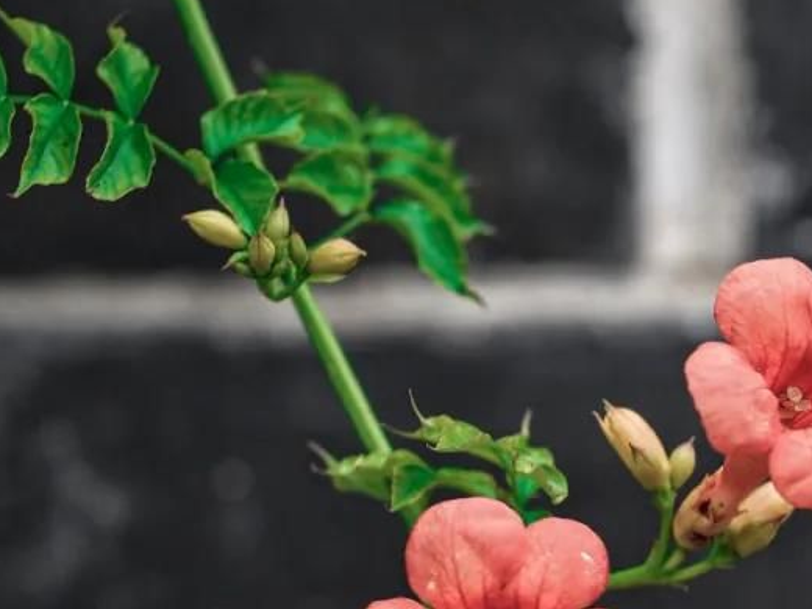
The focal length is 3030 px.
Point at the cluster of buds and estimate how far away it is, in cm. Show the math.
Position in the image: (275, 249)
Opposite edges: (183, 220), (353, 267)
Span in the image = √((353 - 183)² + (267 - 220)²) = 176 px
Physical span ≈ 3.6 cm
Depth = focal length × physical span / span in the image = 3030 × 3.6 / 176 = 62.0 cm
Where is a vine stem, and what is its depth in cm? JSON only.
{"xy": [220, 97], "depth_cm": 63.7}
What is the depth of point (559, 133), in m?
0.985
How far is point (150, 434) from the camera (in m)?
0.989
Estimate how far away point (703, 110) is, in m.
0.989
